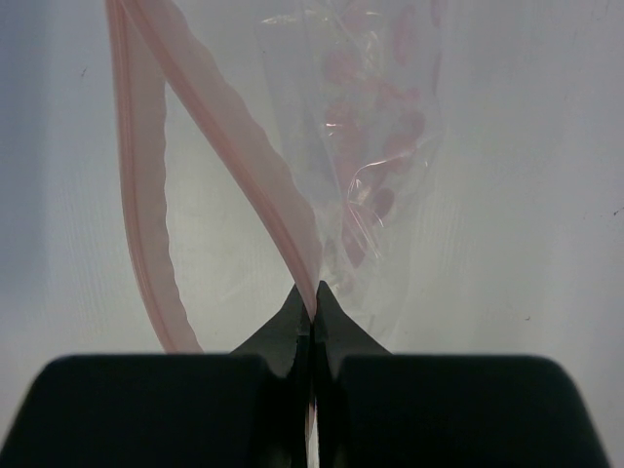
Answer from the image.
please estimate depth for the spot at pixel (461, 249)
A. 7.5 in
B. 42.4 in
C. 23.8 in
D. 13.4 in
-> D
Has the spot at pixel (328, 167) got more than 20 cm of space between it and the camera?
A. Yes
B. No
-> A
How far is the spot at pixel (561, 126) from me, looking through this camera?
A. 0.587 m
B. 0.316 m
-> B
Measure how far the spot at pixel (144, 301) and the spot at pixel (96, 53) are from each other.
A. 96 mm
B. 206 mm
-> B
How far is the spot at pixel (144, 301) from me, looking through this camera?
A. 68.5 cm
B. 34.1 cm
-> B
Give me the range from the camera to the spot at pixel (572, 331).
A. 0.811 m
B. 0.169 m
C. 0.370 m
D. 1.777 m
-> C
